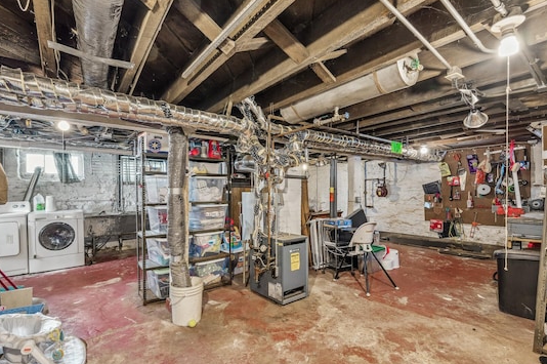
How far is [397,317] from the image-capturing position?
9.11 feet

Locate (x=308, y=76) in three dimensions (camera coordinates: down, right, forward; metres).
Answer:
(-1.06, 0.36, 2.66)

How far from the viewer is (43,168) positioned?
5279mm

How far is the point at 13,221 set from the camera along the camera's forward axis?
403 centimetres

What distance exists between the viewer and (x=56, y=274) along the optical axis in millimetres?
4148

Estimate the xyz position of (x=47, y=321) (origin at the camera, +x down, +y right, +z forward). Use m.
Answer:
(1.04, -1.68, 1.82)

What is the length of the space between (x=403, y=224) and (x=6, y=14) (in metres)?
7.67

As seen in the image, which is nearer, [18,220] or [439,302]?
[439,302]

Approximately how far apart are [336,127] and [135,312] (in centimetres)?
381

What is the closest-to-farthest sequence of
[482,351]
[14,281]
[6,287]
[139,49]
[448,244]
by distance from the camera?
[139,49] → [482,351] → [6,287] → [14,281] → [448,244]

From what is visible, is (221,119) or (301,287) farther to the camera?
(301,287)

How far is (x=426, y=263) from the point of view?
4911 mm

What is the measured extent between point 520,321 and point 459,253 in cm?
299

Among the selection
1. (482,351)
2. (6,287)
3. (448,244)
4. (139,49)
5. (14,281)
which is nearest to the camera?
(139,49)

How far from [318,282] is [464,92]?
294 centimetres

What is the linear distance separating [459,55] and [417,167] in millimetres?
5159

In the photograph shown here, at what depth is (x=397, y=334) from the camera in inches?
96.2

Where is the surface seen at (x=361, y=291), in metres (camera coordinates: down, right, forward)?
(1.51, 1.20, 3.48)

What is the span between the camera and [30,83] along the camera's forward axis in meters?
1.75

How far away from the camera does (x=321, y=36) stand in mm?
1801

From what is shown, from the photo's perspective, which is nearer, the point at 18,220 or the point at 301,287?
the point at 301,287

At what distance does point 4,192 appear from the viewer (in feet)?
7.44

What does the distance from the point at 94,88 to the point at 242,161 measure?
2.53m
